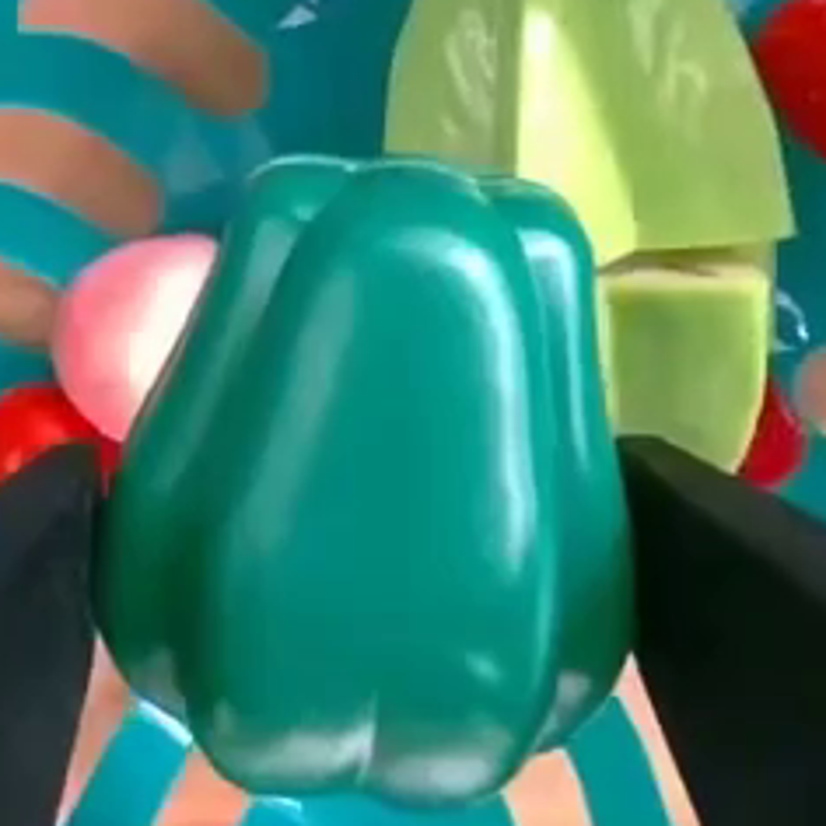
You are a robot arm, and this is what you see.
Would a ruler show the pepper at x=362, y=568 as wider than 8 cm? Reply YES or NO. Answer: NO
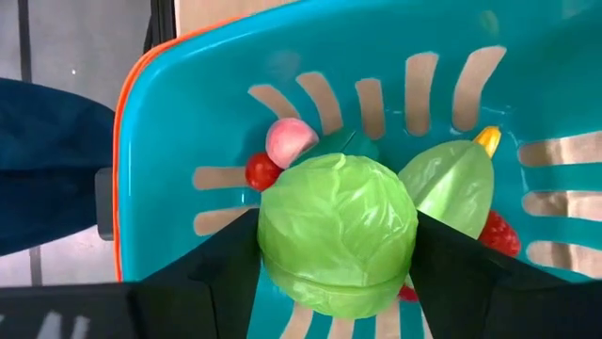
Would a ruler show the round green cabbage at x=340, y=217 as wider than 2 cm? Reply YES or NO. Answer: YES
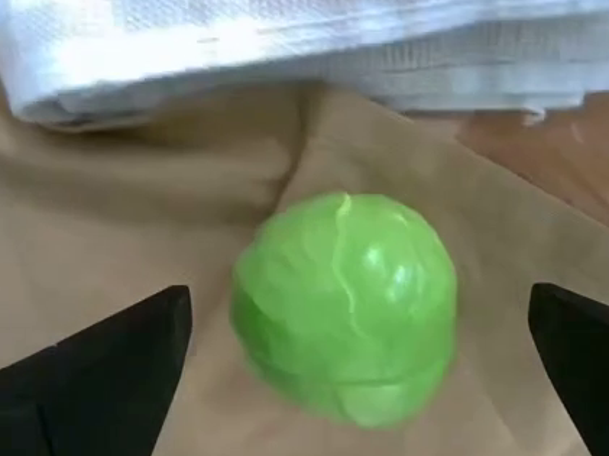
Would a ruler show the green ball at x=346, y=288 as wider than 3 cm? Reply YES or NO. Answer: YES
